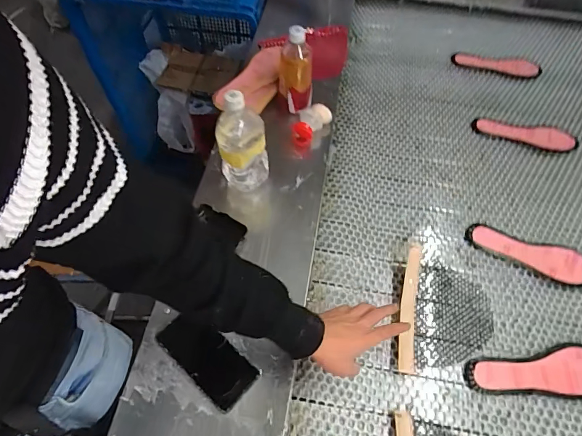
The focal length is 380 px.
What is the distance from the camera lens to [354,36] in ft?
3.623

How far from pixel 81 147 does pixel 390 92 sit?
0.877m

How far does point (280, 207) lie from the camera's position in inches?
29.53

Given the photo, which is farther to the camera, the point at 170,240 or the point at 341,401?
the point at 341,401

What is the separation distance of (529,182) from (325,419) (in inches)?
25.81

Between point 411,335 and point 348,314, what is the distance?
0.166 m

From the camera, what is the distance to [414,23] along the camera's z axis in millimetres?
1161

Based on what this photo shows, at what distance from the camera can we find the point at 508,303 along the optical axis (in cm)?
67.8

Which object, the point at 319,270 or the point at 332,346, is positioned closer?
the point at 332,346

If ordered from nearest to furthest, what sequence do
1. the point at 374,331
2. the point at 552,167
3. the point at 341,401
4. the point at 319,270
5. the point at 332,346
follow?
1. the point at 332,346
2. the point at 374,331
3. the point at 341,401
4. the point at 319,270
5. the point at 552,167

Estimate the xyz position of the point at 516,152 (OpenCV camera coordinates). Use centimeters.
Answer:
(52.4, -15.2, 87.6)

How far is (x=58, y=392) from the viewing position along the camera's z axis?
0.473 metres

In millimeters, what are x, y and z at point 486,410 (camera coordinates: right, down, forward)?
(306, 301, 591)

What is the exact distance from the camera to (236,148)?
650 mm

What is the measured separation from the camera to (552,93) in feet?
3.210

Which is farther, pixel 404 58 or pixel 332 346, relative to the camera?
pixel 404 58

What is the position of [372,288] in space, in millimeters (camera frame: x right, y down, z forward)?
(148, 128, 687)

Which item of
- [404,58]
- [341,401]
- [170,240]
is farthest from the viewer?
[404,58]

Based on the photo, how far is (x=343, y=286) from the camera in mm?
682

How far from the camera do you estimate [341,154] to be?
84.3 centimetres

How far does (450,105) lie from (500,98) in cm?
13.5

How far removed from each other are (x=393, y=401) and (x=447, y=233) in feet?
1.106

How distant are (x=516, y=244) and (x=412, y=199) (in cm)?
21.3
